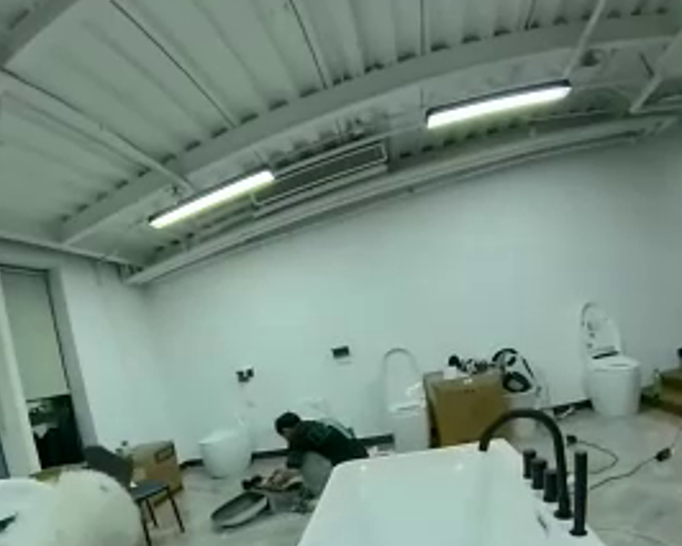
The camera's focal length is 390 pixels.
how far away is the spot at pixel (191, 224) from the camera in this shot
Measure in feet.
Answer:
13.0 feet from the camera.
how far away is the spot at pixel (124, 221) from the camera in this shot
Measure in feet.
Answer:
11.2 feet from the camera.
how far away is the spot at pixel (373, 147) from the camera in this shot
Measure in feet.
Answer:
11.8 feet from the camera.
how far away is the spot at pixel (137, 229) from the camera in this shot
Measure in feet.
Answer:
11.9 feet from the camera.
